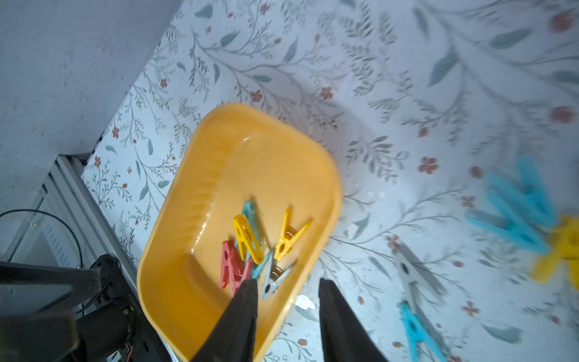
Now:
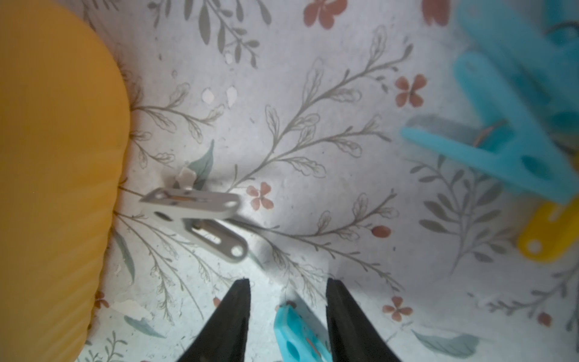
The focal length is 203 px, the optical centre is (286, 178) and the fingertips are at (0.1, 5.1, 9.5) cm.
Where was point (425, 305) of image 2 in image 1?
[487, 307]
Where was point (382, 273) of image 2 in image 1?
[460, 287]
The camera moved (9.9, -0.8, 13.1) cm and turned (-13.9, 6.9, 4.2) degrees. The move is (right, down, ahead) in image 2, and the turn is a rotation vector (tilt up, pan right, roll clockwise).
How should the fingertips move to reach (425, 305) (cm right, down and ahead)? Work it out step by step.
Same point in image 1: (487, 307)
Lens distortion: small
Corrected for the turn = (487, 307) rotated by (13.9, -6.9, -4.2) degrees = (433, 227)
Parallax in y = 227 − 305 = -78 px
Pixels from centre = 227 − 178 = 49 px
Depth = (focal length × move down − pixels from centre × move ahead) / parallax = (203 × (-0.8) − 49 × 13.1) / (-78) = (-162.4 − 641.9) / (-78) = -804.3 / (-78) = 10.3 cm
Right of the camera ≈ 7.1 cm
Down from the camera ≈ 6.0 cm
Offset = (right, down, depth) − fingertips = (7.1, 6.0, 10.3) − (0.1, 5.1, 9.5) = (7.0, 0.9, 0.8) cm
Between the fingers? no
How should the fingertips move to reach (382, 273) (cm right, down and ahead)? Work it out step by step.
Same point in image 1: (460, 287)
Lens distortion: small, but non-square pixels can throw off triangulation
Depth by eye ≈ 9.7 cm
Right of the camera ≈ 4.6 cm
Down from the camera ≈ 4.3 cm
Offset = (right, down, depth) − fingertips = (4.6, 4.3, 9.7) − (0.1, 5.1, 9.5) = (4.5, -0.8, 0.2) cm
Between the fingers? maybe
